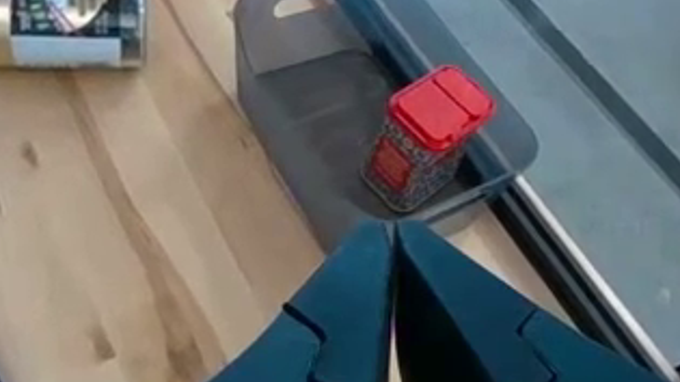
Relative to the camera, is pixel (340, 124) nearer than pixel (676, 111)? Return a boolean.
True
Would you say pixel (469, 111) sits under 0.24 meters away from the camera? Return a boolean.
False
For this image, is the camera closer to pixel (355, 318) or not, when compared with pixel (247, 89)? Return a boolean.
True
